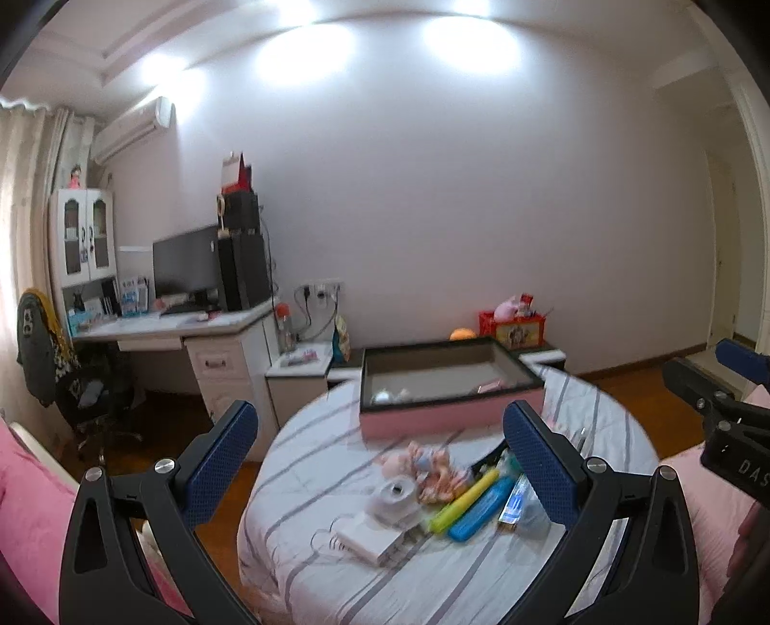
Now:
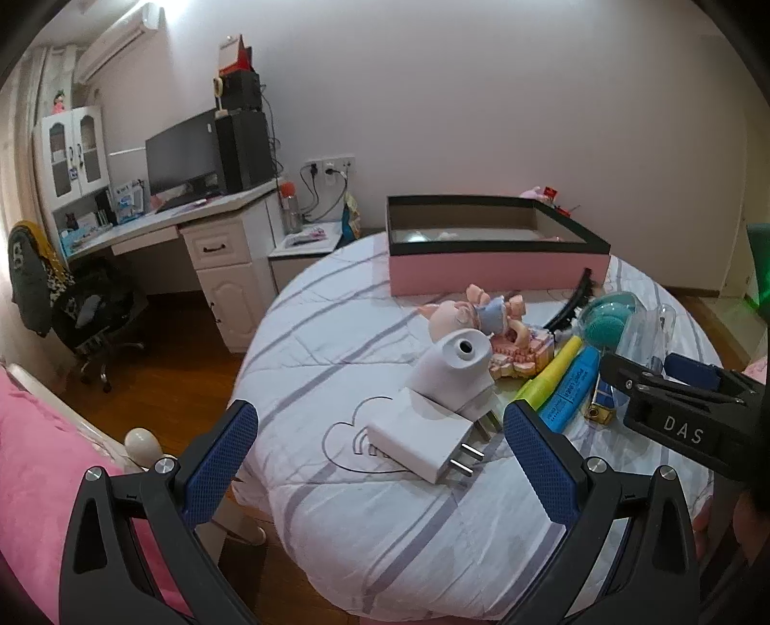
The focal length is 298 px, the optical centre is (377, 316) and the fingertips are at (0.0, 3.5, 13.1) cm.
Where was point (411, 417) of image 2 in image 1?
[364, 528]
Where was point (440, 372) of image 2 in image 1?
[380, 504]
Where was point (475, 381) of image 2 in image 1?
[404, 509]
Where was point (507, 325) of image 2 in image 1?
[434, 469]
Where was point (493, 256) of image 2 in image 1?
[439, 409]
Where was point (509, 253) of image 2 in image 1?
[452, 406]
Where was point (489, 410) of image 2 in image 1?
[416, 524]
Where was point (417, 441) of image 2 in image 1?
[368, 542]
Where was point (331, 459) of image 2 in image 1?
[316, 551]
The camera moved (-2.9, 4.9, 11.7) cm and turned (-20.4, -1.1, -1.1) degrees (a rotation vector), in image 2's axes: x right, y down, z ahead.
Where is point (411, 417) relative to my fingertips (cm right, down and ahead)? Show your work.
In image 1: (364, 528)
Lens distortion: too large to triangulate
Estimated depth ≈ 15.8 cm
Right of the camera ≈ 1.9 cm
Down from the camera ≈ 5.6 cm
From the fingertips = (right, down, depth) - fingertips = (1.9, 5.6, 15.8) - (0.0, 3.5, 13.1) = (1.9, 2.1, 2.7) cm
Would the fingertips close on that exact spot? no
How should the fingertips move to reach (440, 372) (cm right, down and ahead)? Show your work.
In image 1: (380, 504)
Lens distortion: significant, but it mostly cancels in the depth
Without the rotation = (380, 504) rotated by (20.4, 1.1, 1.1) degrees = (383, 379)
Disparity in x = 383 - 440 = -57 px
Pixels from centre = 383 - 377 = 6 px
Depth = (focal length * move right - pixels from centre * move ahead) / disparity = (298 * (-2.9) - 6 * 11.7) / (-57) = (-864.2 - 70.2) / (-57) = -934.4 / (-57) = 16.4 cm
Right of the camera ≈ 3.6 cm
Down from the camera ≈ 3.2 cm
From the fingertips = (right, down, depth) - fingertips = (3.6, 3.2, 16.4) - (0.0, 3.5, 13.1) = (3.6, -0.3, 3.3) cm
Would the fingertips close on that exact spot? no
